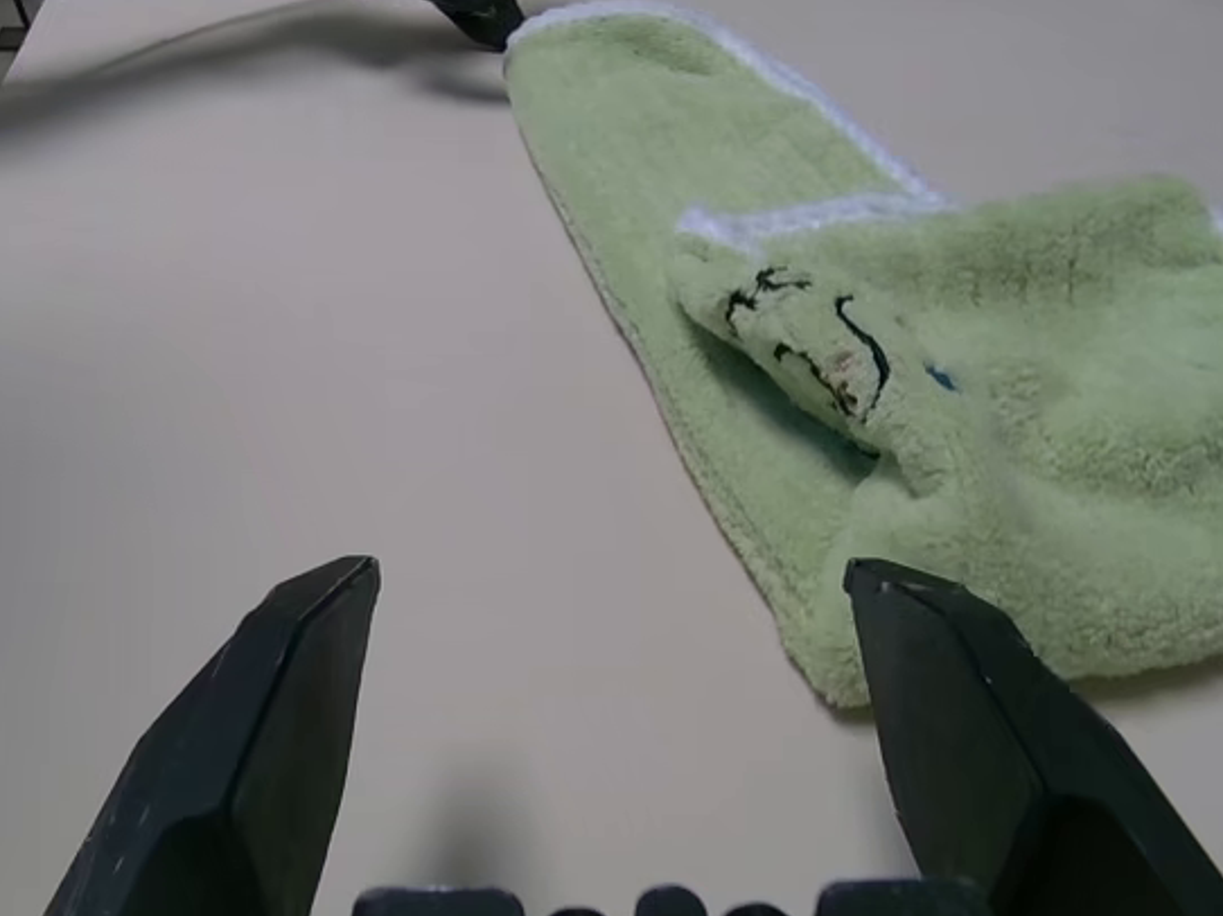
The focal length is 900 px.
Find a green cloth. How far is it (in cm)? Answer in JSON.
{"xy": [991, 398], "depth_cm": 18.2}
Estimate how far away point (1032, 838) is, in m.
0.079
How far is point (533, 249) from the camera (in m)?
0.288
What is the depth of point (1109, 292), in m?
0.214
